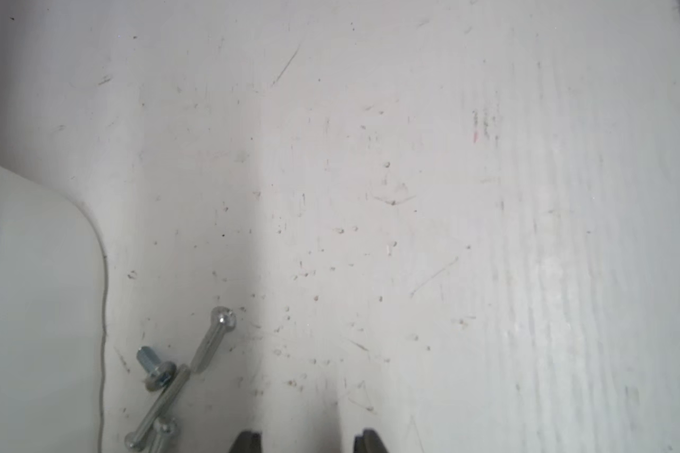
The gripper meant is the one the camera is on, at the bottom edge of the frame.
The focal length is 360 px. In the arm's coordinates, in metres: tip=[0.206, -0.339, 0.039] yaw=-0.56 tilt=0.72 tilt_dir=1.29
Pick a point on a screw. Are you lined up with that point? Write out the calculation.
Screw: pixel (160, 369)
Where the gripper would land if lowered straight down: (329, 416)
Gap right in the image ≈ -0.063 m
Gap up in the image ≈ 0.014 m
Image right, in the arm's axes = (cos(yaw), sin(yaw)) = (cos(-0.56), sin(-0.56)) = (0.847, -0.531)
Image up, in the arm's axes = (-sin(yaw), cos(yaw)) = (0.531, 0.847)
Move = gap right * image right + gap up * image up = -0.063 * (0.847, -0.531) + 0.014 * (0.531, 0.847) = (-0.046, 0.045) m
Target = tip + move = (0.206, -0.339) + (-0.046, 0.045) = (0.160, -0.294) m
Length of the move = sqrt((-0.046)^2 + 0.045^2) = 0.064 m
Lined up (within 0.02 m)? 0.064 >= 0.02, so no
